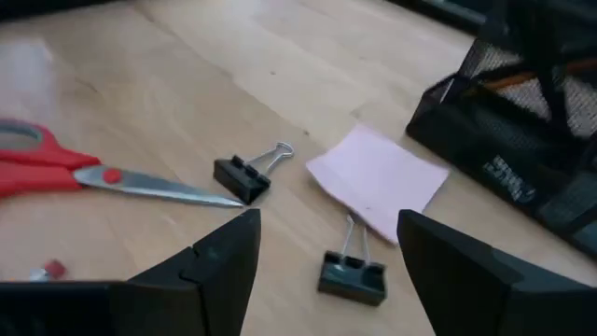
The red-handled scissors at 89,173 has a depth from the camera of 183 mm.
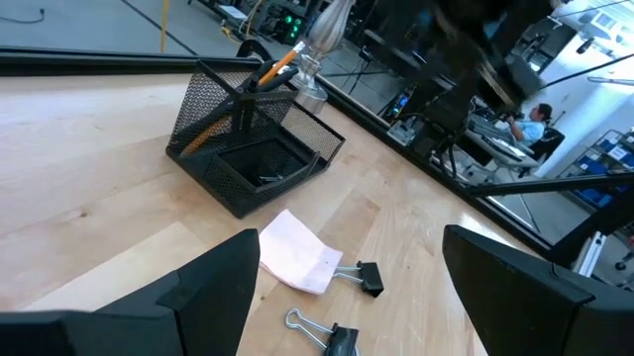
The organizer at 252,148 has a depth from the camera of 345 mm.
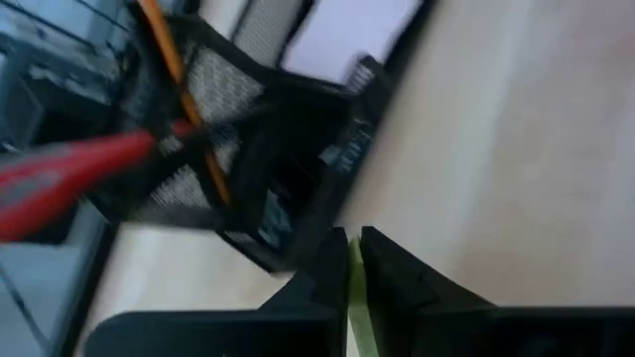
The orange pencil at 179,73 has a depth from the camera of 161 mm.
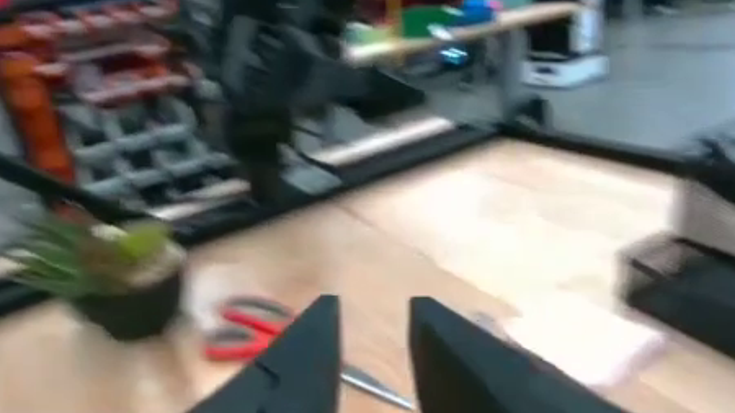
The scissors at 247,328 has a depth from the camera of 416 mm.
